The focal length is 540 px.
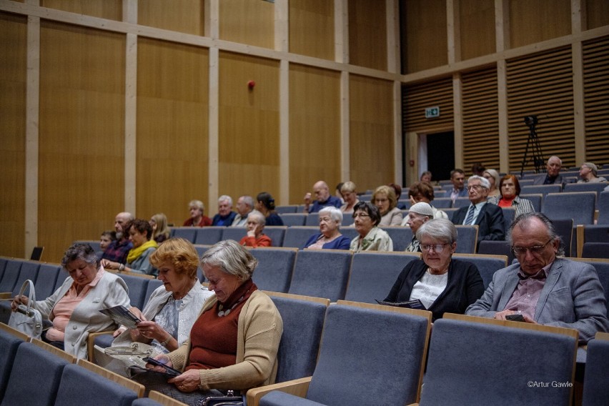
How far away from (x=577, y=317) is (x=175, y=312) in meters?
1.42

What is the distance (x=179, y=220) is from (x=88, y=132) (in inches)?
59.1

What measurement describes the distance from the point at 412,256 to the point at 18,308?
190 cm

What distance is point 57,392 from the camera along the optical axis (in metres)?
1.41

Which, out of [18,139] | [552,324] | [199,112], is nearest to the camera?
[552,324]

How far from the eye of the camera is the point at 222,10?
7.32 metres

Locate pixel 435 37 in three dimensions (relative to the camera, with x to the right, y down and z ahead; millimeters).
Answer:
(2128, -2684, 8812)

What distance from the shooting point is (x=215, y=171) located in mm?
7133

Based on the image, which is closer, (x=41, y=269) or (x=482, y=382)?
(x=482, y=382)

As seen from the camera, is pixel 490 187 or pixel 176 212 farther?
pixel 176 212

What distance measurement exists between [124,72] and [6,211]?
2.08 meters

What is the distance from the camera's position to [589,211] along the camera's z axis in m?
3.80

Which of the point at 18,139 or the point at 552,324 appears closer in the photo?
the point at 552,324

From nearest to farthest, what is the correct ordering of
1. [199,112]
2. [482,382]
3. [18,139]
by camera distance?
[482,382], [18,139], [199,112]

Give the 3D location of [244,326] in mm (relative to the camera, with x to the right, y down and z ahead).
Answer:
(-184, 380, 1673)

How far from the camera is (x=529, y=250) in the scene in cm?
179

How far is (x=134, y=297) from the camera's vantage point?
2.80m

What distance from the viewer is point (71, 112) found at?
618 centimetres

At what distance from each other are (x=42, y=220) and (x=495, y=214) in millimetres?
4805

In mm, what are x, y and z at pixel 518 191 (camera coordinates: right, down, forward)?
(1537, -85, 3900)

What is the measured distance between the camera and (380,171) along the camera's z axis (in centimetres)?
881

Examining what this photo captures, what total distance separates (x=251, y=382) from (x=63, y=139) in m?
5.33

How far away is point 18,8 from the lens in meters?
5.86
